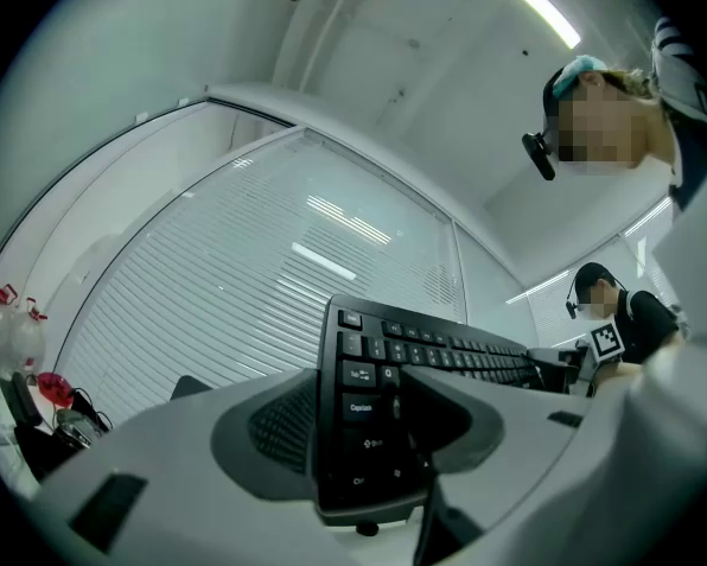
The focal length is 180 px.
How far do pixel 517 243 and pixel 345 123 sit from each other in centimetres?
225.3

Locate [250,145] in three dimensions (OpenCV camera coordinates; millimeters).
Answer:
(-479, -637, 642)

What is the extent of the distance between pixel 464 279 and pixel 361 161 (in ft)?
3.164

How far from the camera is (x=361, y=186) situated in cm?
90.0

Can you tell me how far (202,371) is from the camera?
0.937 ft

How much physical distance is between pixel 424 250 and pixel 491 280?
0.667 meters

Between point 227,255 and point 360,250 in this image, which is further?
point 360,250

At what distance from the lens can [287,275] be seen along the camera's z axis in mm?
480

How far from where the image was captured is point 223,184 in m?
0.513

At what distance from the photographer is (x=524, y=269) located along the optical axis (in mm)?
1507

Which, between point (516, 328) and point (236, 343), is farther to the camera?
point (516, 328)

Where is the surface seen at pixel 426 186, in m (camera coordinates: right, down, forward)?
(0.549, -0.730, 1.197)

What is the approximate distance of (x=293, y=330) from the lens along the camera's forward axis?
0.419 m

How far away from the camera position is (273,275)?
461 millimetres

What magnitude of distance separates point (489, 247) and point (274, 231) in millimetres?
1590

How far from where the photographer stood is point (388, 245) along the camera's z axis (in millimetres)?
753

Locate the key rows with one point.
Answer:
(368, 385)
